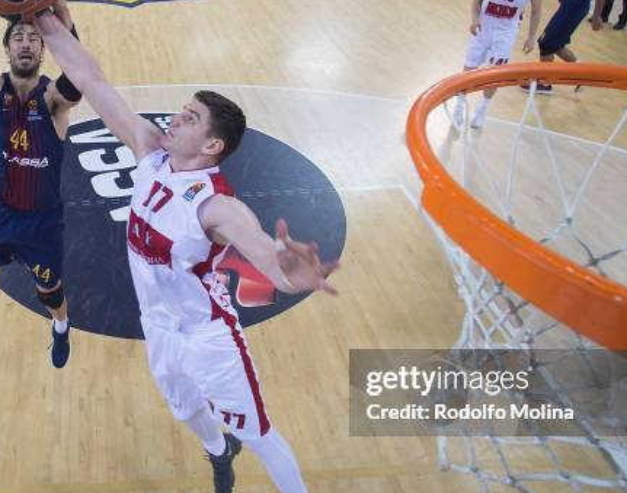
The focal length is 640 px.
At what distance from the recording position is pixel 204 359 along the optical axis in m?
2.51

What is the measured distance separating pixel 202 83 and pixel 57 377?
4550 mm

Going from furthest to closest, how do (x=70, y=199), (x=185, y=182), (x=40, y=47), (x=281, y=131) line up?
(x=281, y=131) > (x=70, y=199) > (x=40, y=47) > (x=185, y=182)

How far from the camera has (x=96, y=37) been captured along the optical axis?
866 cm

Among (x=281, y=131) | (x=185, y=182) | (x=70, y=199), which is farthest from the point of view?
(x=281, y=131)

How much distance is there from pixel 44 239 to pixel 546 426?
2800mm

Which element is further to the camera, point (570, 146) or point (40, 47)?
point (570, 146)

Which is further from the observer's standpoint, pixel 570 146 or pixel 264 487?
pixel 570 146

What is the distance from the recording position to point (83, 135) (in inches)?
239

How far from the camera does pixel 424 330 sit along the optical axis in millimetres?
4298

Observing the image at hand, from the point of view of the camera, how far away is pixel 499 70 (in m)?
3.02

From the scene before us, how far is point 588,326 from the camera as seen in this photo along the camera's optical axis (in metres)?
1.86

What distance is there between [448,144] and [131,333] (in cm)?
382

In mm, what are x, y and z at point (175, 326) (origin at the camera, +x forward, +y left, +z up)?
(2588, 570, -331)

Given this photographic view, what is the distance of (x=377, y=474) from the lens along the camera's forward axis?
337cm

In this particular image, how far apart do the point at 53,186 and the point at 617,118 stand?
6.11 metres

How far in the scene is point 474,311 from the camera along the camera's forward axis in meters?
3.06

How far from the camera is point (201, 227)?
2328mm

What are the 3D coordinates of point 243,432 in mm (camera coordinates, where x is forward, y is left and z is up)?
(2572, 286, -764)

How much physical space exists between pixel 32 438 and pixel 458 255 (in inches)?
97.3

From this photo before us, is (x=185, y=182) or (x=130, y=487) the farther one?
(x=130, y=487)

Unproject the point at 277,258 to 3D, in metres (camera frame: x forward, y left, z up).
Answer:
(2.12, 0.12, -0.04)

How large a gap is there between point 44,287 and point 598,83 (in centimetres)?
305
